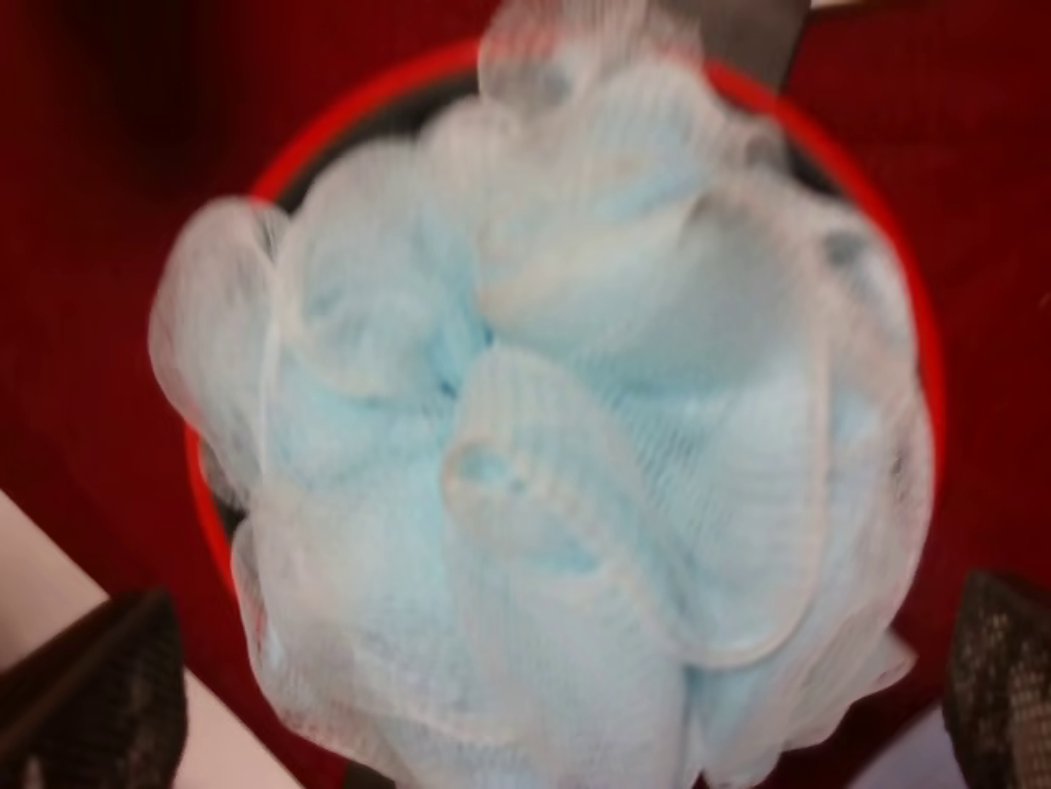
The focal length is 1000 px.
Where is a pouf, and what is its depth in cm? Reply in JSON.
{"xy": [542, 426], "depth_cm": 14.0}
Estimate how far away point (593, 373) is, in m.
0.142
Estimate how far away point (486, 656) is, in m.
0.148
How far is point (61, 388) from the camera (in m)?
0.275
